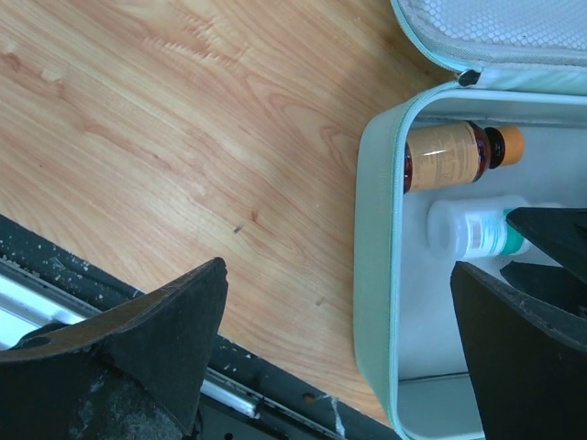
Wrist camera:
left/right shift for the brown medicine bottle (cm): right 7
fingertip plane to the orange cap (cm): 15
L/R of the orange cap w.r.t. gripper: right
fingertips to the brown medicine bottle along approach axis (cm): 12
